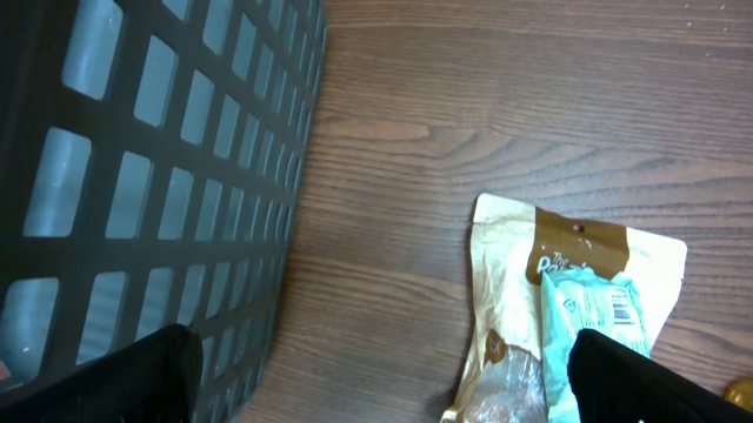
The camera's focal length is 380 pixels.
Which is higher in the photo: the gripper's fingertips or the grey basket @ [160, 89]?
the grey basket @ [160, 89]
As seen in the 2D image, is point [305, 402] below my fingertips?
yes
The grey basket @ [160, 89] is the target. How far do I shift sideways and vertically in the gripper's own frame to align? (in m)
left: 0.068 meters, then up: 0.054 meters
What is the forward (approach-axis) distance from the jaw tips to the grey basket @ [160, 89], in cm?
5.4 centimeters
